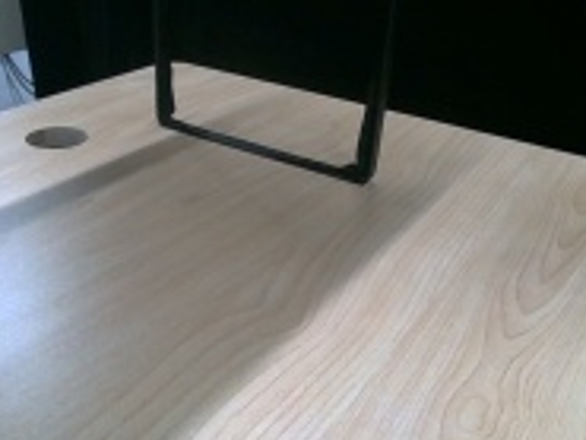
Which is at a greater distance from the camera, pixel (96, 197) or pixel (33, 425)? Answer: Pixel (96, 197)
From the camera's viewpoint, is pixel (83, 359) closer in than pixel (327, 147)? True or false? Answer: True
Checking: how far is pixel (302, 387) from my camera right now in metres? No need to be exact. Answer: 0.34 m
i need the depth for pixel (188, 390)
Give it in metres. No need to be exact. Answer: 0.33 m
